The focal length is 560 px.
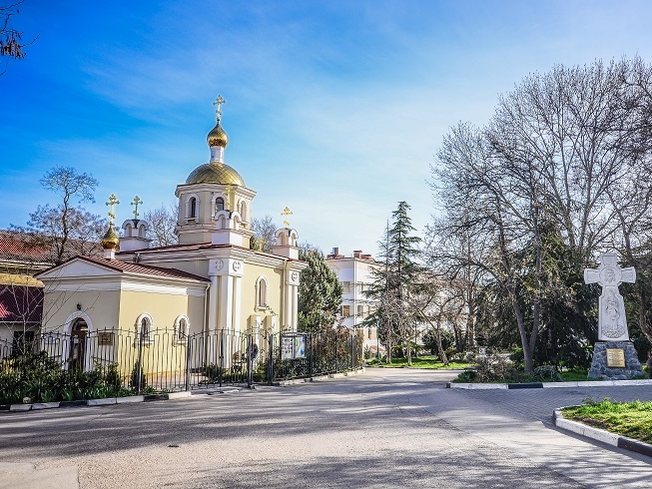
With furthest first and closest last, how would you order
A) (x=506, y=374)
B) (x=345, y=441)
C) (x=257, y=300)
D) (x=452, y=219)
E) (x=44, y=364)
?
(x=257, y=300) → (x=452, y=219) → (x=506, y=374) → (x=44, y=364) → (x=345, y=441)

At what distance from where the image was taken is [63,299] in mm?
23048

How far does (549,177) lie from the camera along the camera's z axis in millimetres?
23365

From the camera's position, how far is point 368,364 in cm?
3892

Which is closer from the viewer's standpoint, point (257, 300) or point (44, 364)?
point (44, 364)

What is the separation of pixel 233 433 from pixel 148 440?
54.5 inches

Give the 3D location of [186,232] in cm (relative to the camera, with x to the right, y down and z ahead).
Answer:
(-747, -67, 3019)

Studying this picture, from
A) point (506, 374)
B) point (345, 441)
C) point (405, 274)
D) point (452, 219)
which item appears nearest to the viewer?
point (345, 441)

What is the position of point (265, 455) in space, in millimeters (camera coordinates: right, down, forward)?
(-836, 2898, 7746)

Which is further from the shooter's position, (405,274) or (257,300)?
(405,274)

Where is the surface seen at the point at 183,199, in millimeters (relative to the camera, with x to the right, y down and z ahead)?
(-7770, -2471, 30738)

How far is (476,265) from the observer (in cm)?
2151

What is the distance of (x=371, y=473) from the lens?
6.69m

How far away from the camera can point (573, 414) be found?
35.8 ft

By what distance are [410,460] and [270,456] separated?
1.90 metres

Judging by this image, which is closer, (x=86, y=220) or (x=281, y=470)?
(x=281, y=470)

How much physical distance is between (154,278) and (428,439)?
1664cm

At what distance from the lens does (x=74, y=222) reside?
1306 inches

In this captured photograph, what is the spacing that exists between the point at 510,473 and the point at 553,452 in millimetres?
1701

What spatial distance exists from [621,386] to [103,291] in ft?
60.6

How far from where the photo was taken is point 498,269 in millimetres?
21877

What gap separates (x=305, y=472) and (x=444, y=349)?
1505 inches

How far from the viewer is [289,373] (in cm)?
2126
